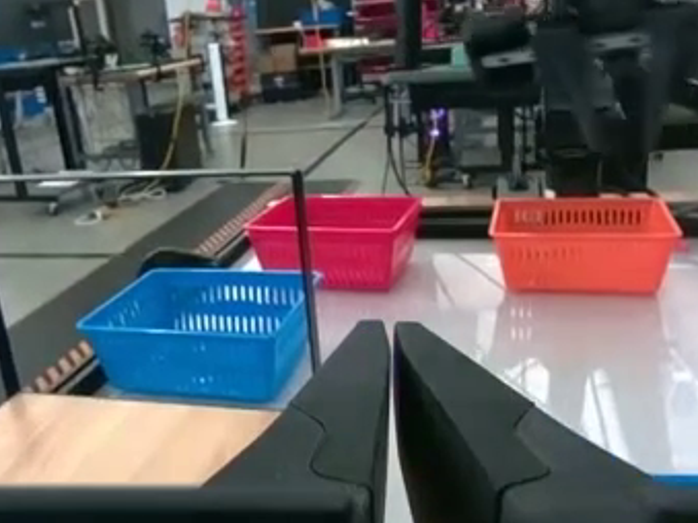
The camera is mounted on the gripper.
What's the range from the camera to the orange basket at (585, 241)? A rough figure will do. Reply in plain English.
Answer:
The camera is 49 cm from the orange basket at (585, 241).
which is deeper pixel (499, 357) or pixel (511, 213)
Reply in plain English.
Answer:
Pixel (511, 213) is further.
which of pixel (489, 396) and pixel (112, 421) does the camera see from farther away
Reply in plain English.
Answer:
Looks like pixel (112, 421).
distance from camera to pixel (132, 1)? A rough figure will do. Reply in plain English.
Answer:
Estimated at 375 cm.
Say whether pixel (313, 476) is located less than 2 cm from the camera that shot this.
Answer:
no
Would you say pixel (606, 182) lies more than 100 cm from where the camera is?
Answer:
no
